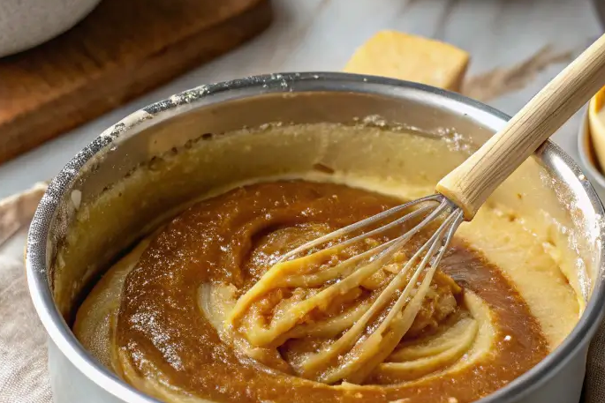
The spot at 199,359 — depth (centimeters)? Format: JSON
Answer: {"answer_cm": 65.3}
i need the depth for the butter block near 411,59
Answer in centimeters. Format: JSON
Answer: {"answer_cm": 80.4}
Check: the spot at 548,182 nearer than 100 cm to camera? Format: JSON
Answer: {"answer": true}
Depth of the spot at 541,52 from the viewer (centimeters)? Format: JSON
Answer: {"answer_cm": 88.1}
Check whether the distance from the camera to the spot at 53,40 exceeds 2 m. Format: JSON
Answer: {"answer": false}
